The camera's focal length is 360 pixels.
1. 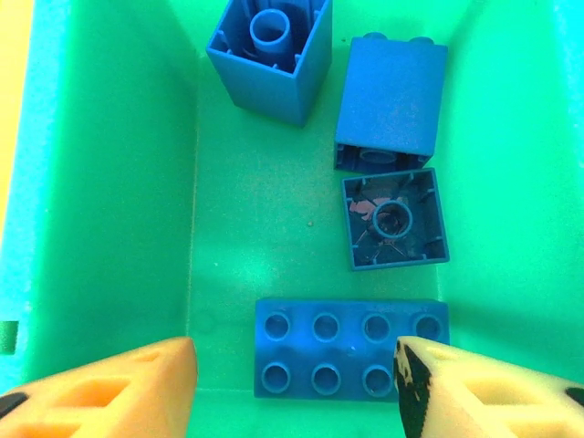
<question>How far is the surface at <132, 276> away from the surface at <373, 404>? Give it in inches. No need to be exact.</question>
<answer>4 in</answer>
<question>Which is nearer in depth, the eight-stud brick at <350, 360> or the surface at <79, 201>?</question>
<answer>The surface at <79, 201></answer>
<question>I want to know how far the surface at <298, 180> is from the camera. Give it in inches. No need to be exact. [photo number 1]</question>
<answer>6 in</answer>
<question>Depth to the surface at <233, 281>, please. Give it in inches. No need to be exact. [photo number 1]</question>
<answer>6 in</answer>
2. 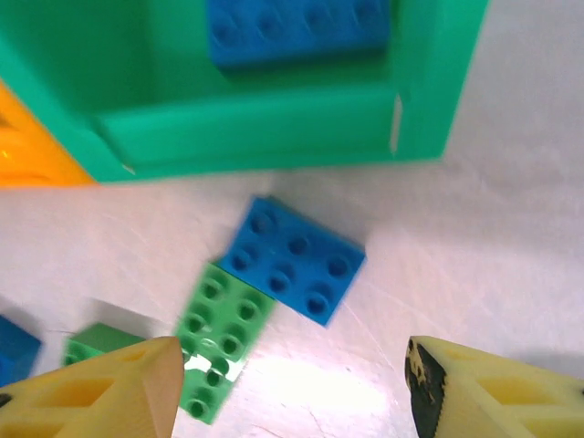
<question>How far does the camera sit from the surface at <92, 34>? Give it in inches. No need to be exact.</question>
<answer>5 in</answer>
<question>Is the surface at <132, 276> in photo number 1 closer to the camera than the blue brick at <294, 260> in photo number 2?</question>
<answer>Yes</answer>
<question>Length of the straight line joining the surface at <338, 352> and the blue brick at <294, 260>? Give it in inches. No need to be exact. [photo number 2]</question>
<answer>2 in</answer>
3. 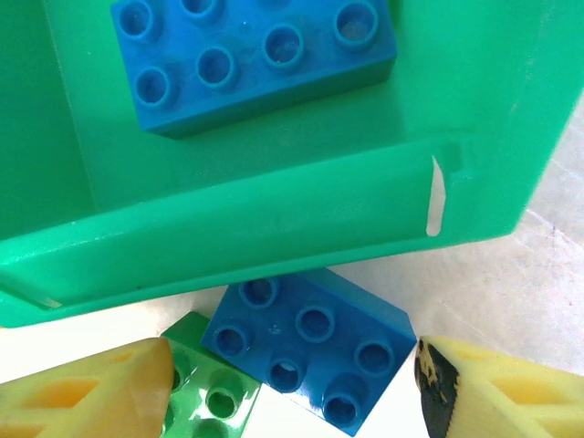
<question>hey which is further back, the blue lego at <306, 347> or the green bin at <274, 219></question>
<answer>The blue lego</answer>
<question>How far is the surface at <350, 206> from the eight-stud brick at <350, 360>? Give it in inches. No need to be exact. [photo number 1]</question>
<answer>2 in</answer>
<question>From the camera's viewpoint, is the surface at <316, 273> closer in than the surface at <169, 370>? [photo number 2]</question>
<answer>No</answer>
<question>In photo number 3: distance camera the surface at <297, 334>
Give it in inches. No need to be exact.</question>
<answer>4 in</answer>
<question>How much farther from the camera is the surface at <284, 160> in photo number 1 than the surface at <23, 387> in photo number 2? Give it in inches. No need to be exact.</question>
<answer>4 in</answer>
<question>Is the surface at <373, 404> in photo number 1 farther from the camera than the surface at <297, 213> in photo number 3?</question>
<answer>Yes</answer>
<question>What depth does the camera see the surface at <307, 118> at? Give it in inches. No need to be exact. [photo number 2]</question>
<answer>4 in</answer>
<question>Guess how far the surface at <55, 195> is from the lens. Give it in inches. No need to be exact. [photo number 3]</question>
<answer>4 in</answer>
